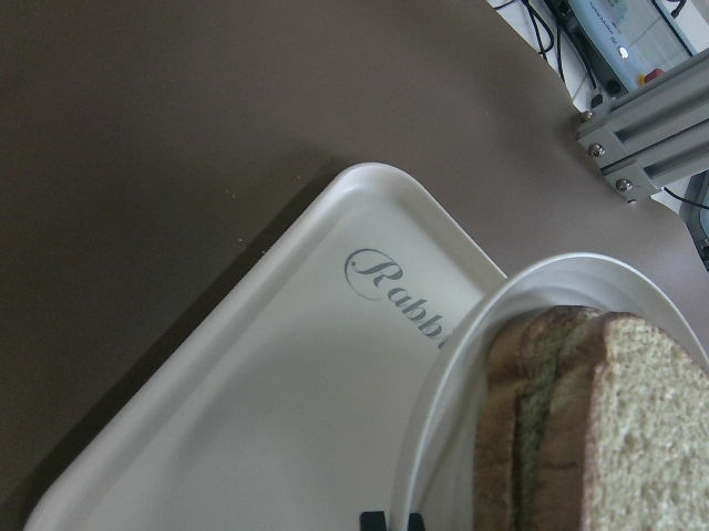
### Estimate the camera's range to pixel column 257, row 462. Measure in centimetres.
roughly 19.2 cm

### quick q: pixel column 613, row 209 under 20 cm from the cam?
no

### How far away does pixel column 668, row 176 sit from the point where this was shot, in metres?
roughly 0.343 m

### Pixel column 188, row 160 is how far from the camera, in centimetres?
roughly 21.2 cm

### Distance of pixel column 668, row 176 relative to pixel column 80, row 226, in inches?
roughly 13.7 in

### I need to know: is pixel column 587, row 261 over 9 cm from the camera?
yes

